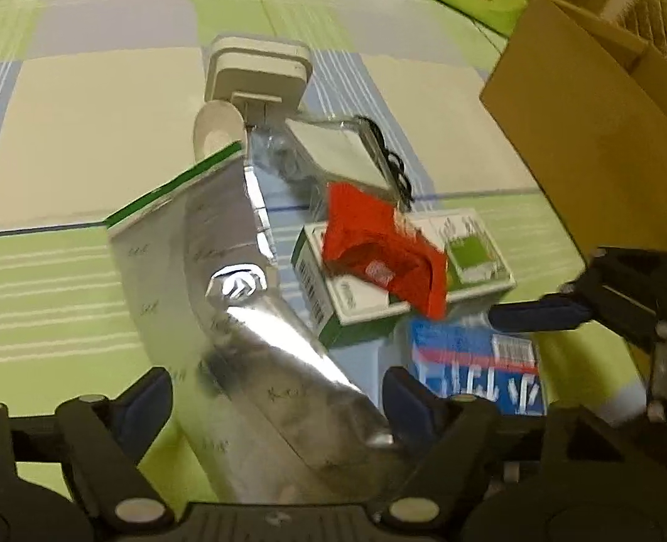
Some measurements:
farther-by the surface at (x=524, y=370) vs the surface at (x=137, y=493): 16 cm
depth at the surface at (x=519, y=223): 33 cm
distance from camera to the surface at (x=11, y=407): 16 cm
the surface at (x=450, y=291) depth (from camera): 23 cm
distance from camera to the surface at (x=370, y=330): 23 cm
